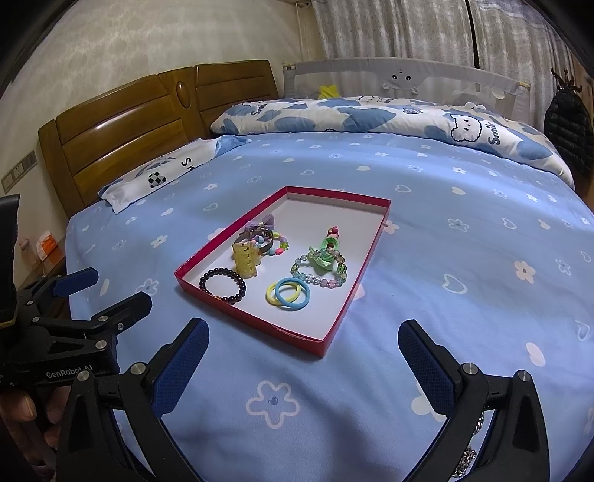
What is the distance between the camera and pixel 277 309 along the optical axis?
0.793ft

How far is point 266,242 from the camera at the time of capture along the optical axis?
330 millimetres

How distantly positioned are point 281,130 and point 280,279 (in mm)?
1011

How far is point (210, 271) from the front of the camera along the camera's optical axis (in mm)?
294

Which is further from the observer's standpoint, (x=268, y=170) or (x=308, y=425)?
(x=268, y=170)

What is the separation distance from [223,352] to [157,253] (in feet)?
0.864

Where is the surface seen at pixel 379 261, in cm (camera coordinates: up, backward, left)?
(-0.9, -28.5, -10.2)

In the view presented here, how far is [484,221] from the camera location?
0.322m

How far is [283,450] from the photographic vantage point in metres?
0.125

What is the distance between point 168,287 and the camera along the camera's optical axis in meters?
0.283

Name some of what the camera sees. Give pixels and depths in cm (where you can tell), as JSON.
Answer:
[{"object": "yellow hair clip", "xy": [245, 258], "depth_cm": 28.0}, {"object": "black bead bracelet", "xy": [223, 286]}, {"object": "clear bead bracelet", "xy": [321, 265]}, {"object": "red tray", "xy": [256, 319], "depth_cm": 20.0}, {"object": "nightstand", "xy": [54, 260]}, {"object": "silver chain", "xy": [470, 454]}]

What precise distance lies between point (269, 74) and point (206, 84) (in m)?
0.639

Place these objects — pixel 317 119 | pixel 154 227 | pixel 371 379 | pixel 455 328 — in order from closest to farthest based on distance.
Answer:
pixel 371 379
pixel 455 328
pixel 154 227
pixel 317 119

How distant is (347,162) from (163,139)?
1040 mm

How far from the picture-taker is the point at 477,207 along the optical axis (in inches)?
14.18

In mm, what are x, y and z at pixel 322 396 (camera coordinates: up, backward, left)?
(-114, -158, -17)

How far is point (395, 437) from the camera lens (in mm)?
120

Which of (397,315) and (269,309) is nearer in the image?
(397,315)
